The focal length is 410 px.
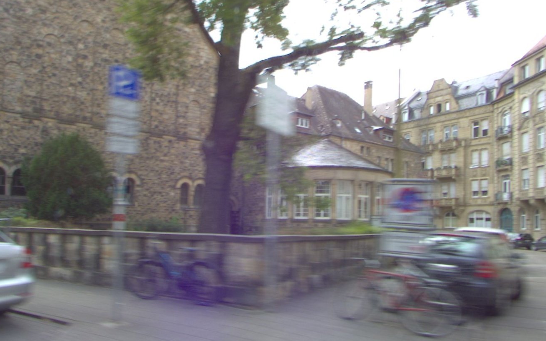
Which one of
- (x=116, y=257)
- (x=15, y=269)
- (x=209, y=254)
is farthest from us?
(x=116, y=257)

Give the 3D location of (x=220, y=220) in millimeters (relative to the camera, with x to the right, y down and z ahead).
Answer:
(-1612, 1467, 12252)

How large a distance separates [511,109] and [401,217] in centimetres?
5028

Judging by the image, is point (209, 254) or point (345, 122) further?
point (345, 122)

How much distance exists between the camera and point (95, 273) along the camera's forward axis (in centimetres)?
802

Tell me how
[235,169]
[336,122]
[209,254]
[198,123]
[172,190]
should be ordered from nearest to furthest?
[209,254] < [235,169] < [172,190] < [198,123] < [336,122]

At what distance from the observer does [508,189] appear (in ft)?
161

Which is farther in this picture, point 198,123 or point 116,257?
point 198,123

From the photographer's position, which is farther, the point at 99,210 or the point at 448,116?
the point at 448,116

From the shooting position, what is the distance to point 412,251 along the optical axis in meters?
6.14

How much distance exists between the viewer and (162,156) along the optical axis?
2578 centimetres

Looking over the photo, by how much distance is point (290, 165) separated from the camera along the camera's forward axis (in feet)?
43.2

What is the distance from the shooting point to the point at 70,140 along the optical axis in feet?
67.5

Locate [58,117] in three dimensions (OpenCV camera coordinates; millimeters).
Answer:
(-11788, -2817, 22122)

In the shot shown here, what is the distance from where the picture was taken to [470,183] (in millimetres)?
53385

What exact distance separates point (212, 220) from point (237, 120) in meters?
3.01

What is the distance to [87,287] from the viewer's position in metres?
7.76

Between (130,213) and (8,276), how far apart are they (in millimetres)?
19803

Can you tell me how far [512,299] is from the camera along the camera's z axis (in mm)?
9676

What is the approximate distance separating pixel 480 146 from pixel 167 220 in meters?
42.8

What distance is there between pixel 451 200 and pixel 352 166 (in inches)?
1260

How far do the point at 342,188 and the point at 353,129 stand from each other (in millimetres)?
13659

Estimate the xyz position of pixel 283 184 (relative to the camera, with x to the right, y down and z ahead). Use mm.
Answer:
(354, 500, 14449)
